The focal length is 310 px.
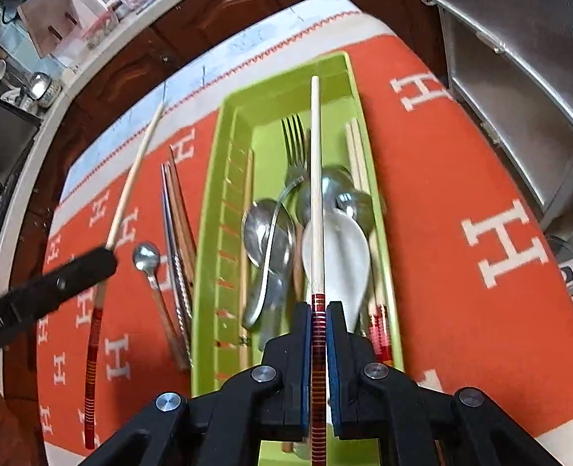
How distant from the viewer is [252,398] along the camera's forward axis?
70 mm

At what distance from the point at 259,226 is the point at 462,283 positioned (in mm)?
142

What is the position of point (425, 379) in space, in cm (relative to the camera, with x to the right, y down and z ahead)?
(7.6, 8.2, 14.4)

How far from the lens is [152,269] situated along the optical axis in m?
0.277

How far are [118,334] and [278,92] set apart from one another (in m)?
0.286

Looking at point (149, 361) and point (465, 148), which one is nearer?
point (465, 148)

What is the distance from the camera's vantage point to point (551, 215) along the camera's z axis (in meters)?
0.549

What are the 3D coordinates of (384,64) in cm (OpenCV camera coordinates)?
(9.1, -16.3, 25.3)

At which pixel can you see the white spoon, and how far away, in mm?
(347,253), 164 mm

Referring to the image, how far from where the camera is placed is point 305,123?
10.27 inches

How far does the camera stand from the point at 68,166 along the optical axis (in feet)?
2.261

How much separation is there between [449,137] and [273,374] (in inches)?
7.90

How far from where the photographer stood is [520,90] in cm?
49.1

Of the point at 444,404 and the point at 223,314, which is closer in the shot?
the point at 444,404

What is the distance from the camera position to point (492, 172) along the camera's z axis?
17.0cm

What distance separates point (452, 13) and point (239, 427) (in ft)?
2.922

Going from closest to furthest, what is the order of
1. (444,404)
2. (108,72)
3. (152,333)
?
1. (444,404)
2. (152,333)
3. (108,72)

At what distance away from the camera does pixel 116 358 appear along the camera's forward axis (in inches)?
10.44
